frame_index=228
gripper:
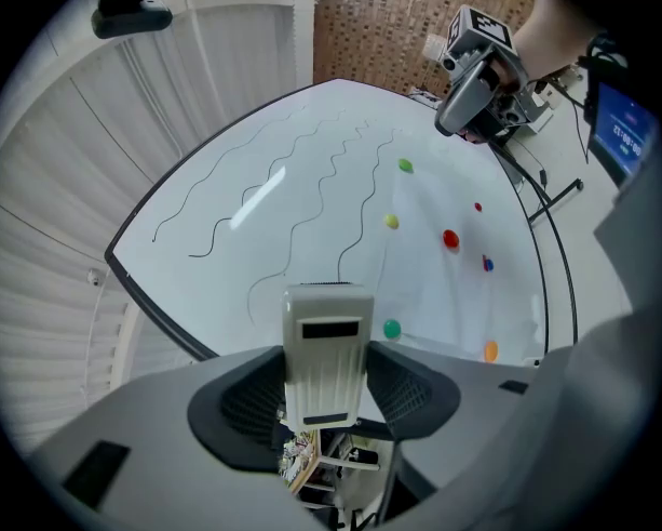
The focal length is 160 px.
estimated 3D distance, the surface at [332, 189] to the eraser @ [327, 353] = 21.3 centimetres.
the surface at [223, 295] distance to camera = 16.0 centimetres.
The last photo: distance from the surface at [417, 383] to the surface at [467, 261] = 23.7 centimetres.
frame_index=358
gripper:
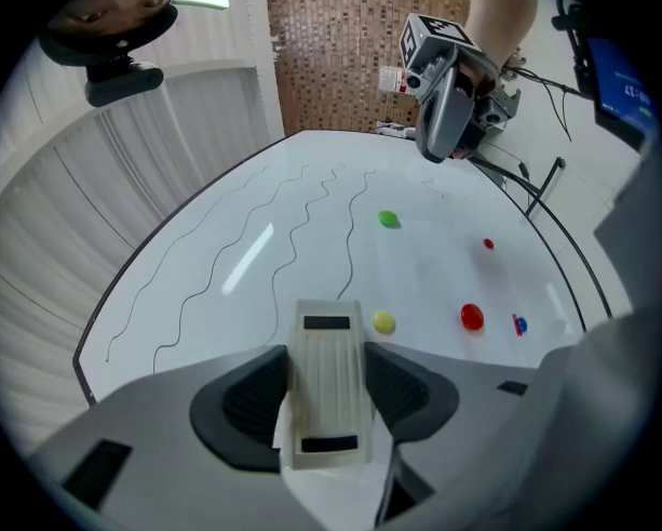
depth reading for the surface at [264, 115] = 162.1 centimetres.
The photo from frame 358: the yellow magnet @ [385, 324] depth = 14.3 centimetres.
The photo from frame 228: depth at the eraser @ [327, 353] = 10.0 centimetres.
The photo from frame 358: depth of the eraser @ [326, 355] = 9.7 centimetres.
